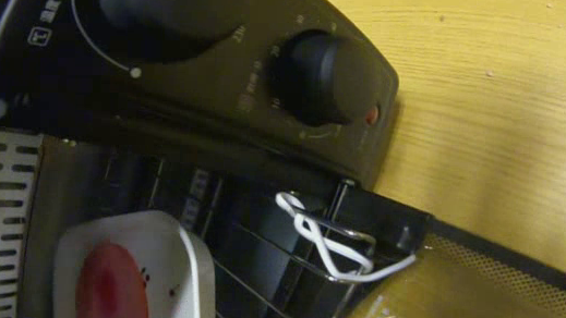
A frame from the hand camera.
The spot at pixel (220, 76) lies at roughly 0.103 m from the camera.
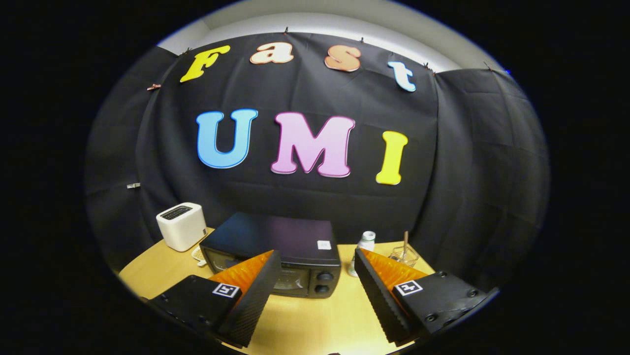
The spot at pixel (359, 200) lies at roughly 0.834 m from the camera.
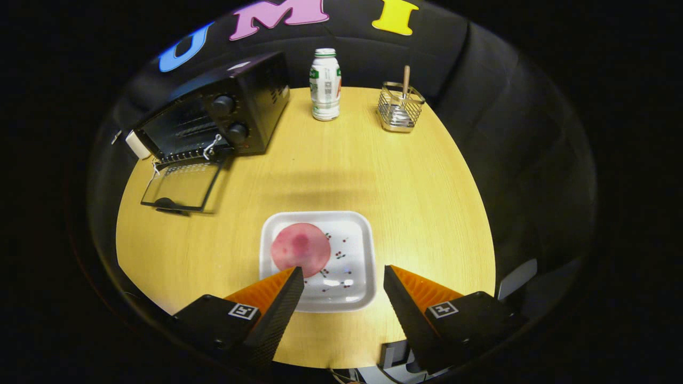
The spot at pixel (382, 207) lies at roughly 0.274 m from the camera.
